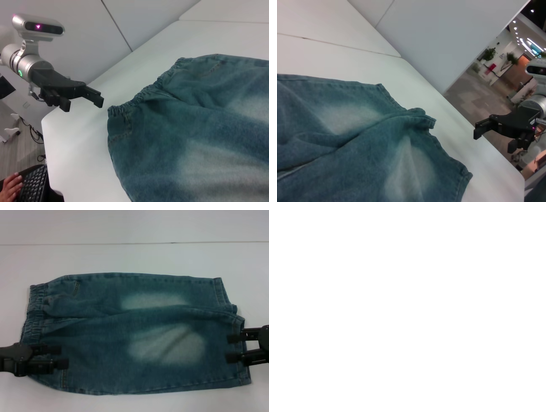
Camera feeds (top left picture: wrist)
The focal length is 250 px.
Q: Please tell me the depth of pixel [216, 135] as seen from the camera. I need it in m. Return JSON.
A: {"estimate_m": 0.382}
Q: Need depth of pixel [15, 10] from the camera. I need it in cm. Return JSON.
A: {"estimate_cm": 72.7}
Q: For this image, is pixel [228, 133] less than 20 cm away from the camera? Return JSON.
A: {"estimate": false}
